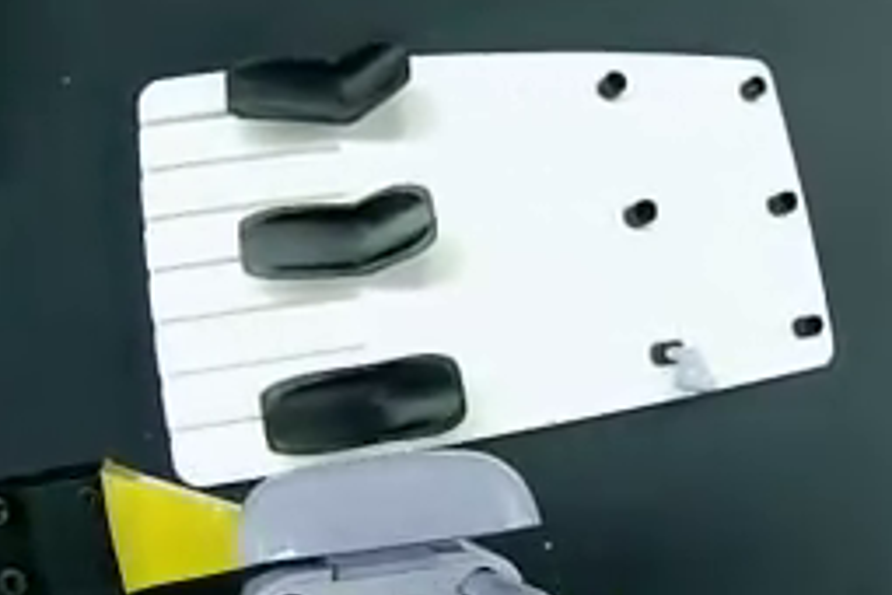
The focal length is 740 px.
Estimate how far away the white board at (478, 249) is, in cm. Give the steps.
Real size ≈ 16.0 cm
Edges: (445, 57), (510, 433)
Apparent size = √((510 − 445)² + (433 − 57)²) = 382 px
Depth = focal length × real size / apparent size = 740 × 16.0 / 382 = 31.0 cm
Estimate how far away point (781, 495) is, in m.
0.333
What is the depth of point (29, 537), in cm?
9.6
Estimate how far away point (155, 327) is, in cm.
25.4
